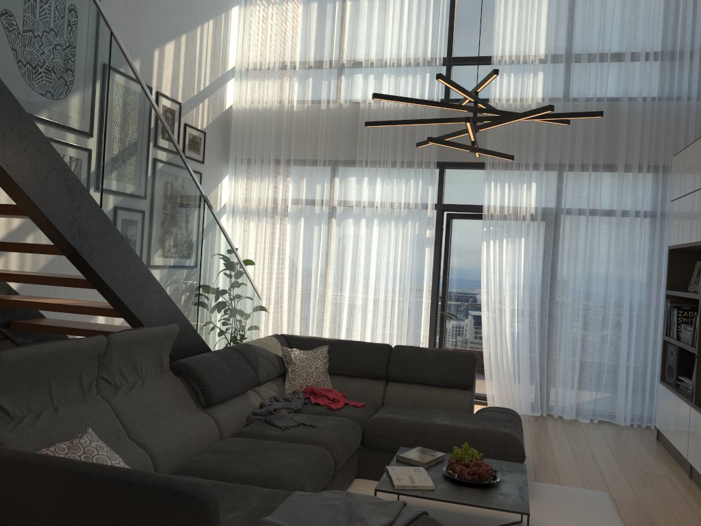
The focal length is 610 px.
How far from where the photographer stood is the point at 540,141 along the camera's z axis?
19.3 ft

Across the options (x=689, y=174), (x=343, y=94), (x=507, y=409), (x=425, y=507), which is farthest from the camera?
(x=343, y=94)

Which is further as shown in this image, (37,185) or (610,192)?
(610,192)

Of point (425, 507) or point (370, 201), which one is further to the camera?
point (370, 201)

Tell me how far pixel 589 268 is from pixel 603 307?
0.39m

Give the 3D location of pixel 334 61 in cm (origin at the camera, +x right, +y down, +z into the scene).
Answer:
(-17, -214, 646)

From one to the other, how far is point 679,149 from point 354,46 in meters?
3.38

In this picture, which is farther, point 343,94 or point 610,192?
point 343,94

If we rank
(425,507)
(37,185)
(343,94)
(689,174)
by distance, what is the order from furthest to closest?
(343,94) > (689,174) > (425,507) > (37,185)

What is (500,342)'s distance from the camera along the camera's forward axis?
5793mm

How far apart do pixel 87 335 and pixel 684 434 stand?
4.22 meters

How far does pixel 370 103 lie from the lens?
649 cm

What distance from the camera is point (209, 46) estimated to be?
20.7ft

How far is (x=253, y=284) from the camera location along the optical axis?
4.91 meters

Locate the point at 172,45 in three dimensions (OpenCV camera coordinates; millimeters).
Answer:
(-1658, -2020, 5643)

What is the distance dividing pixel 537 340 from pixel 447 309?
1.08 m

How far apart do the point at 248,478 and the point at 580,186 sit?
4.49 m

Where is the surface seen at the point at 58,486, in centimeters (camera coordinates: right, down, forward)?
(-97, 75, 203)

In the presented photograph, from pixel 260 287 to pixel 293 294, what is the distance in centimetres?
37

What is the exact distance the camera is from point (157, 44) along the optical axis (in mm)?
5413

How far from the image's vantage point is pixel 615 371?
19.0ft

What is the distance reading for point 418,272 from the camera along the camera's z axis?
617 cm

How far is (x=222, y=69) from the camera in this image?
6608 millimetres
